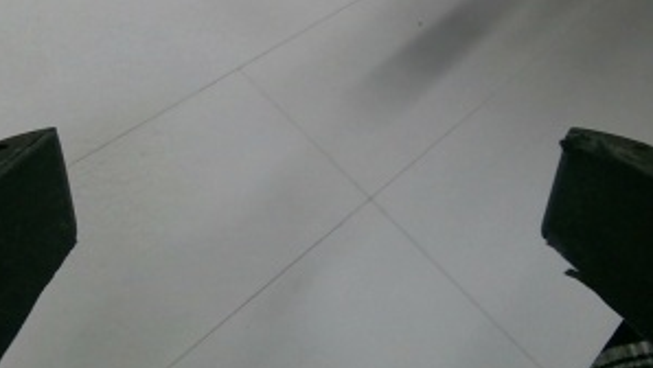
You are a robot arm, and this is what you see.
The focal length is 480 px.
From the viewpoint of this photo, the bare table at (253, 198) is 20.3 centimeters away.
The distance from the camera to point (156, 121) comes out to 21.1 centimeters.
The z-distance from the camera to point (288, 185) is 21.0 centimeters.
By my estimate, point (426, 331) is 19.2 centimeters from the camera.
The z-distance from the camera to point (79, 147) is 19.7 centimeters.
